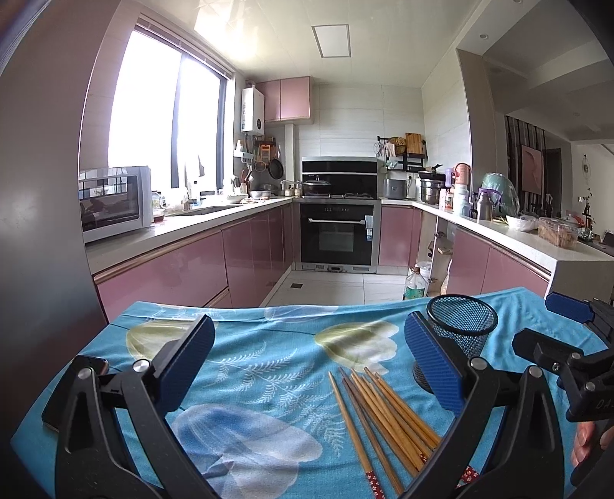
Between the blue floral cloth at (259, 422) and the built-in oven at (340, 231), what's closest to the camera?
the blue floral cloth
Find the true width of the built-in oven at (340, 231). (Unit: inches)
33 inches
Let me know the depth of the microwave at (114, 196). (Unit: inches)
24 inches
